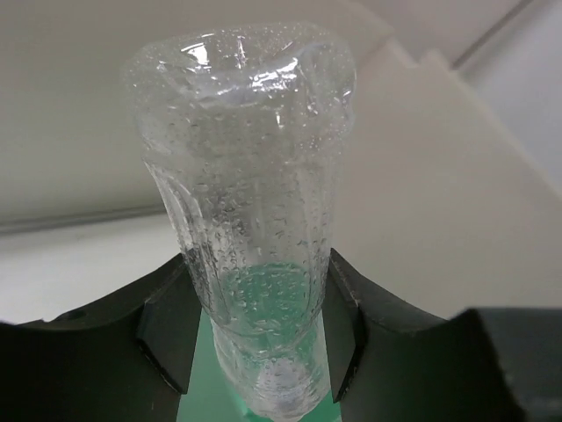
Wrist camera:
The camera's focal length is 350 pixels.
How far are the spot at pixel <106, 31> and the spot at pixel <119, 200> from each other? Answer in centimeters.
Around 35.1 cm
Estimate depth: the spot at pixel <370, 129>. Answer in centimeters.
Around 67.0 cm
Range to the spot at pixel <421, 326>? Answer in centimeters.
Around 6.6 cm
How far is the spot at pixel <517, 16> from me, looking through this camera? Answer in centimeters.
Around 72.0 cm
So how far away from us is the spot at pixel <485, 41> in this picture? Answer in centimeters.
Around 76.0 cm
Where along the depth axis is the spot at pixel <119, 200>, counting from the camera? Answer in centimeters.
Around 65.6 cm
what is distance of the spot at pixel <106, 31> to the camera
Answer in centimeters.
Around 37.2 cm
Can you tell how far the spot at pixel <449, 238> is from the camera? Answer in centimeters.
Around 60.6 cm
